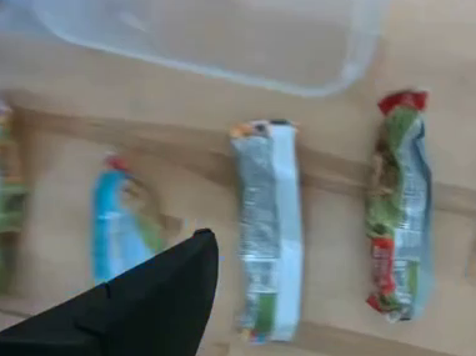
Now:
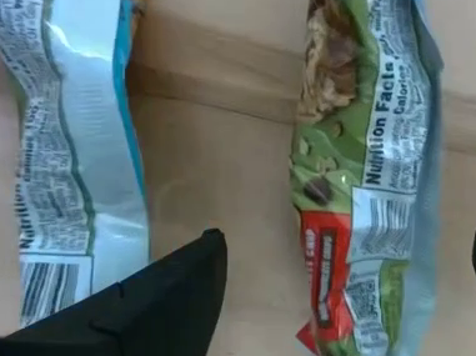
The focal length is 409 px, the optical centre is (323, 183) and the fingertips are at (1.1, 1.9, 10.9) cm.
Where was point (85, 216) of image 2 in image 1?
[275, 240]
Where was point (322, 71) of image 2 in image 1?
[382, 179]
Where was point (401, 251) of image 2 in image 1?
[415, 256]
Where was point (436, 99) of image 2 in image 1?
[429, 188]
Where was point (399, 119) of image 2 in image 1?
[413, 198]
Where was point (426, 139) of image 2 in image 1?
[425, 206]
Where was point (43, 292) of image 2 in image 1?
[257, 274]
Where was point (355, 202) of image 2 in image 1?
[395, 234]
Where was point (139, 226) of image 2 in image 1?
[297, 244]
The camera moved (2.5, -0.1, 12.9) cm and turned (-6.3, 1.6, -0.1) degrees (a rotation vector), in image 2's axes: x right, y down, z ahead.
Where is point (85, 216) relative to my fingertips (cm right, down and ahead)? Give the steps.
Same point in image 1: (275, 240)
Lens distortion: small
Corrected for the turn = (275, 240) rotated by (6.3, -1.6, 0.1) degrees = (264, 195)
Shift in x = 264 - 85 = 179 px
Pixels from centre = 264 - 323 = -59 px
Depth = (focal length × move right - pixels from centre × move ahead) / shift = (409 × 2.5 - (-59) × 12.9) / 179 = (1022.5 - (-761.1)) / 179 = 1783.6 / 179 = 10.0 cm
Right of the camera = (x - centre x) × depth / focal length = (85 - 323) × 10.0 / 409 = -5.8 cm
Down from the camera = (y - centre y) × depth / focal length = (216 - 183) × 10.0 / 409 = 0.8 cm
Offset = (right, down, depth) - fingertips = (-5.8, 0.8, 10.0) - (1.1, 1.9, 10.9) = (-6.9, -1.1, -0.9) cm
Is that point where the fingertips would close? no
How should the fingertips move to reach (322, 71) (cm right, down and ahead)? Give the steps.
Same point in image 1: (382, 179)
Lens distortion: small
Corrected for the turn = (382, 179) rotated by (6.3, -1.6, 0.1) degrees = (371, 134)
Shift in y = 134 - 71 = 63 px
Pixels from centre = 134 - 183 = -49 px
Depth = (focal length × move down - pixels from centre × move ahead) / shift = (409 × (-0.1) - (-49) × 12.9) / 63 = (-40.9 - (-632.1)) / 63 = 591.2 / 63 = 9.4 cm
Right of the camera = (x - centre x) × depth / focal length = (322 - 323) × 9.4 / 409 = 0.0 cm
Down from the camera = (y - centre y) × depth / focal length = (71 - 183) × 9.4 / 409 = -2.6 cm
Offset = (right, down, depth) - fingertips = (0.0, -2.6, 9.4) - (1.1, 1.9, 10.9) = (-1.1, -4.5, -1.5) cm
Is that point where the fingertips would close? no
